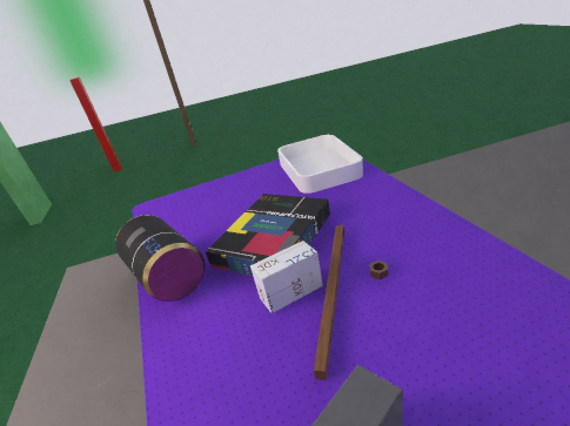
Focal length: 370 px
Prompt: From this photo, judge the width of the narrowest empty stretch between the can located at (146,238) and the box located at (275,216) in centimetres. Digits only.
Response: 1.3

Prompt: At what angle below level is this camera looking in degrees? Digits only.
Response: 30

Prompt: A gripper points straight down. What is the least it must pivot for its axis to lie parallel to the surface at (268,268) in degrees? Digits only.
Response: 89

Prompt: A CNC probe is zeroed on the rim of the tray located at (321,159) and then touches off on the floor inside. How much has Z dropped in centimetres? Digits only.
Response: 2.6

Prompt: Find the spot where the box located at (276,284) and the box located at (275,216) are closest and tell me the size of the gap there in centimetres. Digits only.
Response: 0.6

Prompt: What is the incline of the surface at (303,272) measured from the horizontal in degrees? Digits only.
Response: 90

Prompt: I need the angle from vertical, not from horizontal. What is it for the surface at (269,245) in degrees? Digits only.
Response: 90

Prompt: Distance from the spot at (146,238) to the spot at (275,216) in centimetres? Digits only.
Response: 17.1

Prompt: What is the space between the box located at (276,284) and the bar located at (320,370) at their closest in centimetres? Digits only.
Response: 0.7

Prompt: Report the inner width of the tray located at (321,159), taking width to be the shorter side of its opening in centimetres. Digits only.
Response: 10.6

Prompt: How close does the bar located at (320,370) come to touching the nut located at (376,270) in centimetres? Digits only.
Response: 3.5

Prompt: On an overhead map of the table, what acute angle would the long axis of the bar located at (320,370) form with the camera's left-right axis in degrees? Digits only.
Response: 79

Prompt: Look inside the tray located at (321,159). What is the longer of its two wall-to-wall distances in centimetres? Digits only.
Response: 15.0

